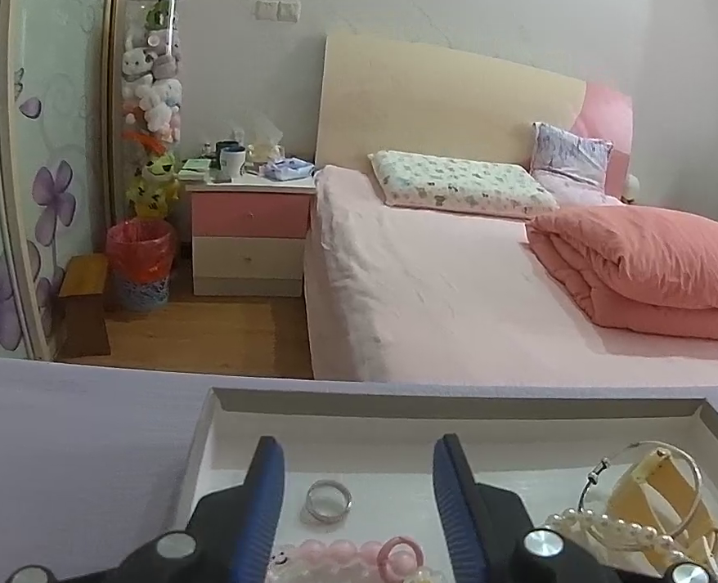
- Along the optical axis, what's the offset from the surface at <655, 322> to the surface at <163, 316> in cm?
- 63cm
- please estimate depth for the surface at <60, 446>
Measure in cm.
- 23cm
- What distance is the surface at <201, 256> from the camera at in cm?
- 182cm
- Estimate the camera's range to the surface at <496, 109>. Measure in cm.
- 201cm
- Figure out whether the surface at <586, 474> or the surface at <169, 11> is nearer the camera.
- The surface at <586, 474>
